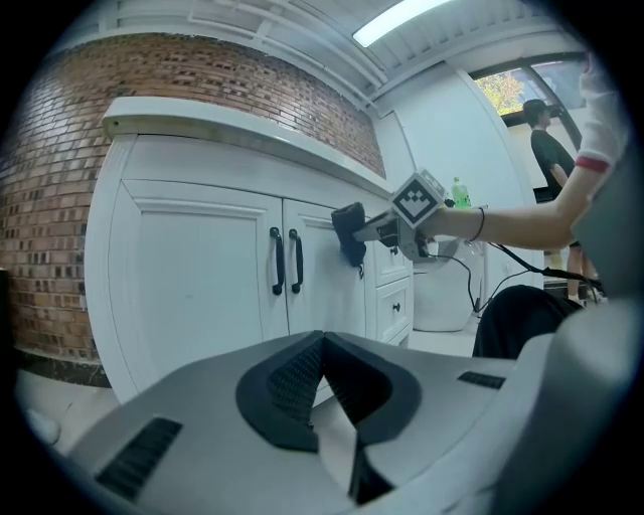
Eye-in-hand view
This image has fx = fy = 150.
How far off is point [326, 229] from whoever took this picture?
35.5 cm

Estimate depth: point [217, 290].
20.9 cm

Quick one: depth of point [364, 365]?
6.5 cm

